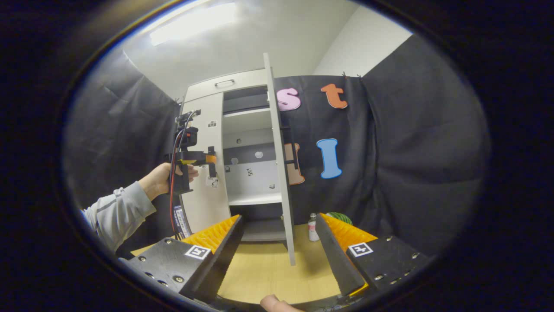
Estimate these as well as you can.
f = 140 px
- measured depth of pixel 189,219: 57.2 centimeters
- measured depth of pixel 191,82: 162.0 centimeters
- measured depth of pixel 201,211: 57.6 centimeters
- measured depth of pixel 280,71: 205.2 centimeters
- measured depth of pixel 192,85: 63.1 centimeters
- measured depth of pixel 220,139: 60.1 centimeters
- pixel 287,147 z-depth: 99.8 centimeters
